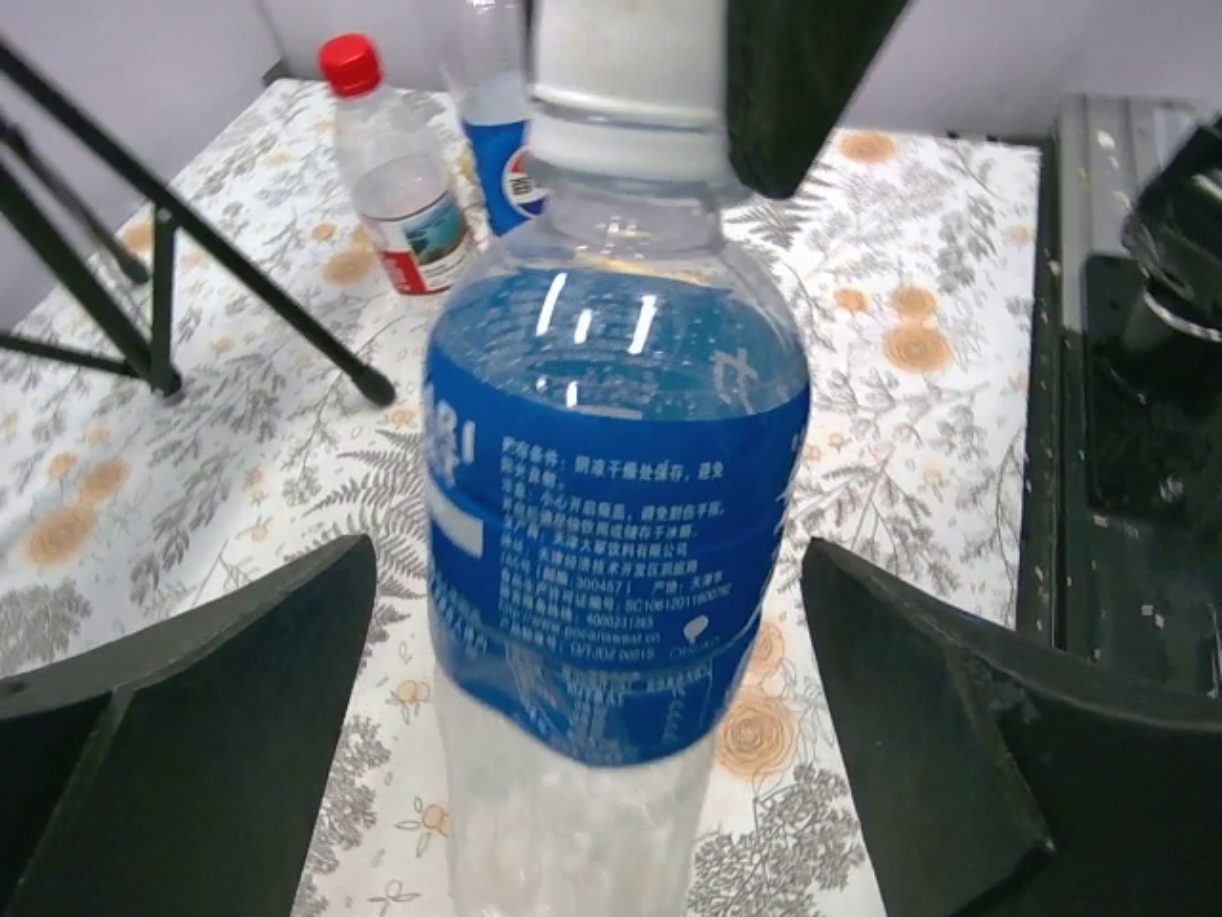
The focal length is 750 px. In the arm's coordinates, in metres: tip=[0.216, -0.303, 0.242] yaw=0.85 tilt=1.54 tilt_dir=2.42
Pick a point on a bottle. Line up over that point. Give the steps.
Bottle: at (388, 157)
Where the gripper would land: (589, 556)
Gap right in the image ~ -0.128 m
Gap up in the image ~ 0.321 m
Image right, in the arm's axes = (cos(yaw), sin(yaw)) = (cos(0.85), sin(0.85)) = (0.660, 0.751)
Image up, in the arm's axes = (-sin(yaw), cos(yaw)) = (-0.751, 0.660)
Move = gap right * image right + gap up * image up = -0.128 * (0.660, 0.751) + 0.321 * (-0.751, 0.660) = (-0.326, 0.116) m
Target = tip + move = (0.216, -0.303) + (-0.326, 0.116) = (-0.110, -0.187) m
Length of the move = sqrt((-0.326)**2 + 0.116**2) = 0.346 m
Already lined up (within 0.02 m)? 0.346 >= 0.02, so no
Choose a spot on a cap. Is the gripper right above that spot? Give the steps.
Cap: at (350, 65)
Where the gripper would land: (589, 556)
Gap right in the image ~ -0.132 m
Gap up in the image ~ 0.321 m
Image right, in the arm's axes = (cos(yaw), sin(yaw)) = (cos(0.85), sin(0.85)) = (0.660, 0.751)
Image up, in the arm's axes = (-sin(yaw), cos(yaw)) = (-0.751, 0.660)
Move = gap right * image right + gap up * image up = -0.132 * (0.660, 0.751) + 0.321 * (-0.751, 0.660) = (-0.328, 0.113) m
Target = tip + move = (0.216, -0.303) + (-0.328, 0.113) = (-0.112, -0.190) m
Length of the move = sqrt((-0.328)**2 + 0.113**2) = 0.347 m
Lined up (within 0.02 m)? 0.347 >= 0.02, so no
